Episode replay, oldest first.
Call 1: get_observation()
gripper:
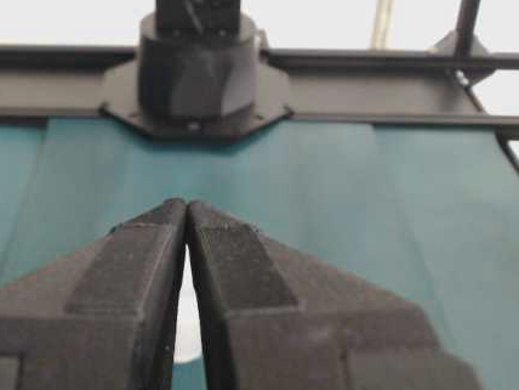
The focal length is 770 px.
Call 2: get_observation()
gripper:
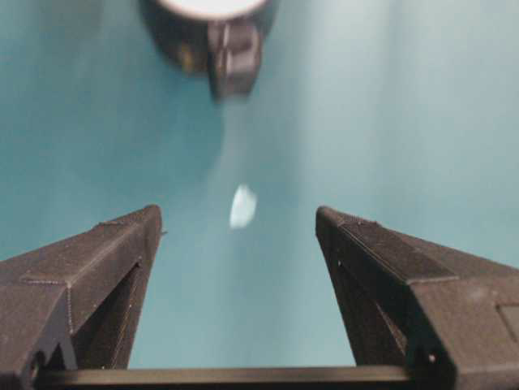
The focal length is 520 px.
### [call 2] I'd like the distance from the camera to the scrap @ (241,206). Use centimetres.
26.5 cm.

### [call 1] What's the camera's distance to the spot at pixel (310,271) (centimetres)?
11.3 cm.

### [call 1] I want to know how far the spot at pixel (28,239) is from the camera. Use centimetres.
58.6 cm.

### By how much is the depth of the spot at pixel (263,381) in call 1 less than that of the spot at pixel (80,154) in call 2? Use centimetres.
17.3 cm.

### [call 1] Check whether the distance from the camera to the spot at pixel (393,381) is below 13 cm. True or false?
True.

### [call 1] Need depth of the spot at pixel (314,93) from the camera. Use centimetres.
84.8 cm.

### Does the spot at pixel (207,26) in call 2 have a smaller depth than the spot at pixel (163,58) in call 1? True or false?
True.

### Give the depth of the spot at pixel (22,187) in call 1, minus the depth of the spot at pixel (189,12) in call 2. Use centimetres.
45.7 cm.

